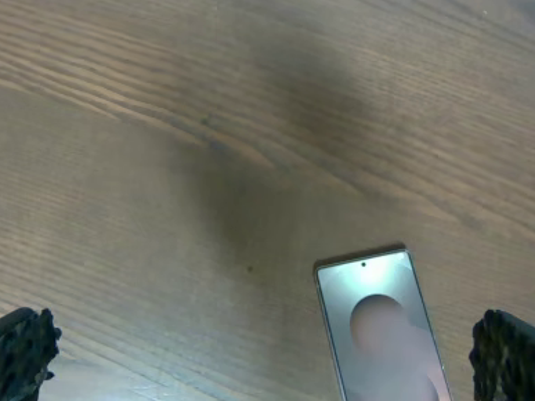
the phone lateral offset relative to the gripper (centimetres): right: 9.4
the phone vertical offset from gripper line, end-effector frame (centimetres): down: 20.2
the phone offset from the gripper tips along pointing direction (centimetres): 16.9
